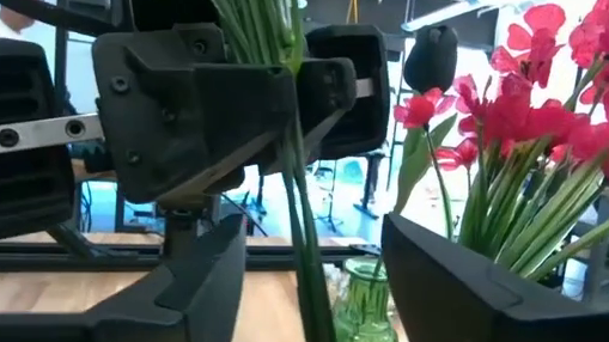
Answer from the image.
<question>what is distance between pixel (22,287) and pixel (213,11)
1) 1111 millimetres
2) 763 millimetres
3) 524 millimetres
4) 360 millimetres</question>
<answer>3) 524 millimetres</answer>
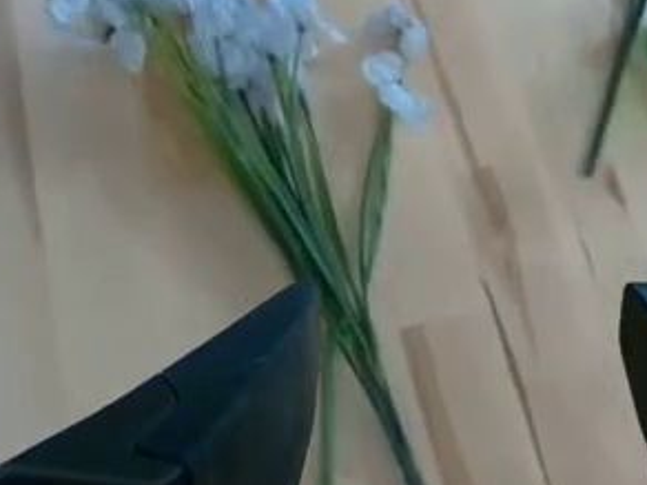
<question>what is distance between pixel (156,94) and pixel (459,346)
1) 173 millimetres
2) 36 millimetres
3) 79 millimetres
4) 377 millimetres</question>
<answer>1) 173 millimetres</answer>
